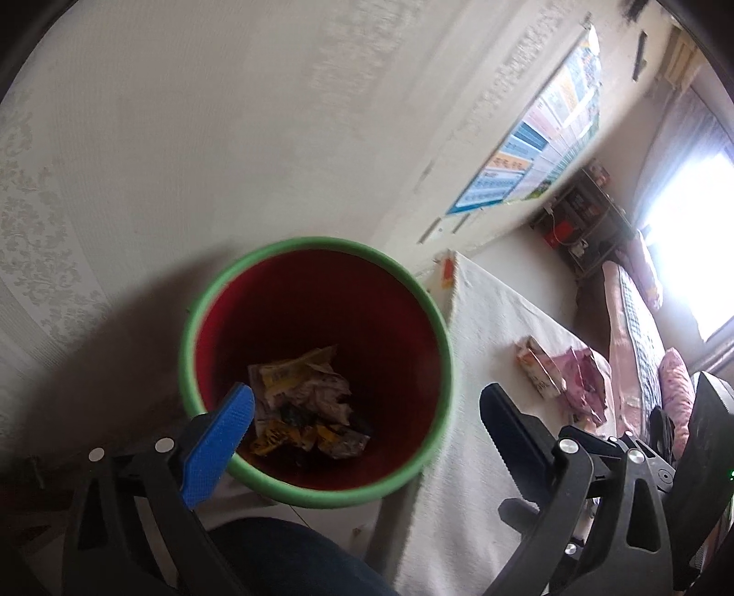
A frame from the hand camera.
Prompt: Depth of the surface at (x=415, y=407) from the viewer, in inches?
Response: That's 10.8 inches.

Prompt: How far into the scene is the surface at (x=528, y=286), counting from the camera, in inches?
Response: 56.4 inches from the camera.

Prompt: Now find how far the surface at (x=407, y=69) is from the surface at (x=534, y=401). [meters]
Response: Estimated: 0.428 meters.

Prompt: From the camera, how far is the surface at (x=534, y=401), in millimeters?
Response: It's about 332 millimeters away.

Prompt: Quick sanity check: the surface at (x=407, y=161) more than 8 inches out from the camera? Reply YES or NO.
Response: YES

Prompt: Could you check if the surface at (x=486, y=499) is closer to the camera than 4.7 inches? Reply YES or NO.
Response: NO

